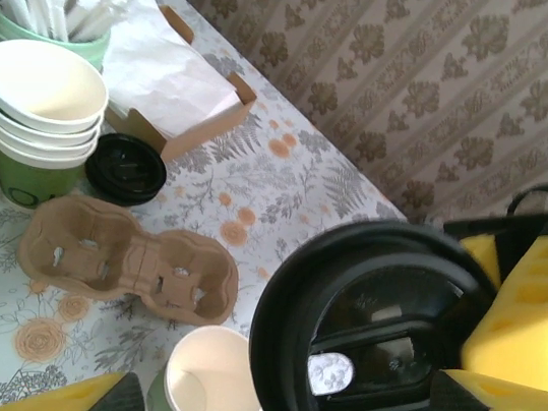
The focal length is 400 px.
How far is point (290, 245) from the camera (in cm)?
58.9
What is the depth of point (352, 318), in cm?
12.3
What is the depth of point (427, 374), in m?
0.12
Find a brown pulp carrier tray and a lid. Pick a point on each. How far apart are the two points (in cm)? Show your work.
Brown pulp carrier tray: pixel (84, 244), depth ≈ 42.3 cm
Lid: pixel (389, 295), depth ≈ 12.3 cm
Difference across the image ≈ 24.3 cm
Depth difference = 42.3 − 12.3 = 30.0 cm
Distance = √(difference across the image² + depth difference²) = √(24.3² + 30.0²) = 38.6 cm
